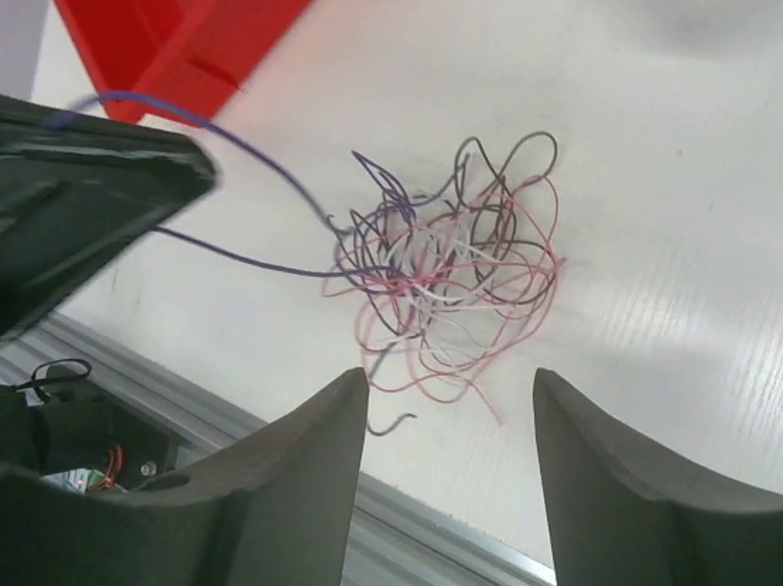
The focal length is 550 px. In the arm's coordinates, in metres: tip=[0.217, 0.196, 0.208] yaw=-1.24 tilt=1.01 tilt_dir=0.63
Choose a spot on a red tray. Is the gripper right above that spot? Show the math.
Red tray: pixel (181, 38)
Where the gripper would land: (599, 362)
Error right in the picture ≈ -0.268 m
Error up in the picture ≈ 0.229 m
Picture right, in the arm's axes = (cos(yaw), sin(yaw)) = (cos(-1.24), sin(-1.24)) = (0.325, -0.946)
Picture up, in the arm's axes = (-sin(yaw), cos(yaw)) = (0.946, 0.325)
Move = error right · picture right + error up · picture up = -0.268 · (0.325, -0.946) + 0.229 · (0.946, 0.325) = (0.130, 0.328) m
Goal = tip + move = (0.217, 0.196) + (0.130, 0.328) = (0.347, 0.524) m
Distance to move = √(0.130² + 0.328²) = 0.353 m
Lined up (within 0.02 m)? 0.353 ≥ 0.02, so no
